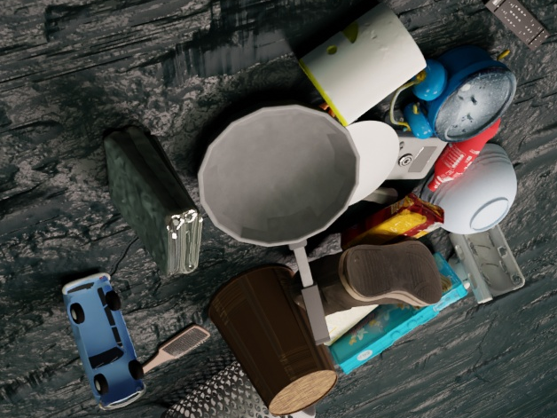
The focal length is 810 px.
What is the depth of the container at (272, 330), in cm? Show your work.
Opposite edges: (240, 273), (307, 407)
Physical span ≈ 20.2 cm
Span in the image = √((307 − 240)² + (407 − 273)²) = 150 px
Distance = focal length × physical span / span in the image = 810 × 20.2 / 150 = 109.1 cm
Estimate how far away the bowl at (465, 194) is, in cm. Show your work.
Opposite edges: (441, 226), (516, 174)
Physical span ≈ 13.1 cm
Span in the image = √((516 − 441)² + (226 − 174)²) = 91 px
Distance = focal length × physical span / span in the image = 810 × 13.1 / 91 = 116.6 cm
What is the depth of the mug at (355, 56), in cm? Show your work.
Opposite edges: (320, 94), (409, 32)
Physical span ≈ 11.1 cm
Span in the image = √((409 − 320)² + (94 − 32)²) = 108 px
Distance = focal length × physical span / span in the image = 810 × 11.1 / 108 = 83.2 cm
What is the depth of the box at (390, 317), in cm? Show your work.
Opposite edges: (335, 362), (456, 272)
Physical span ≈ 24.2 cm
Span in the image = √((456 − 335)² + (362 − 272)²) = 151 px
Distance = focal length × physical span / span in the image = 810 × 24.2 / 151 = 129.8 cm
